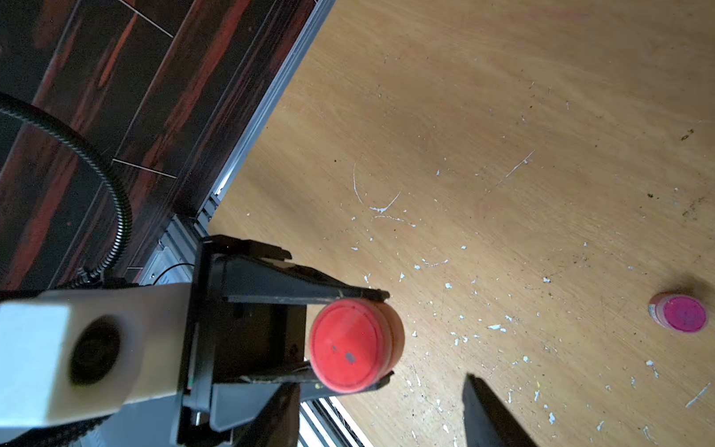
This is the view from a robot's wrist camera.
What's the distance from my viewpoint to point column 59, row 396?

85 millimeters

Not the pixel distance, the real one: how far is point column 360, row 224 from point column 197, row 8?

450 millimeters

Point column 175, row 184 closer than 1000 millimeters to the lens?

Yep

Could you figure out which of point column 420, row 95 and point column 373, row 350 is farther away?

Point column 420, row 95

Does point column 360, row 224 lie beyond 900 millimeters of the camera?

Nope

How far is point column 373, row 350 away from point column 175, row 184?

700 millimeters

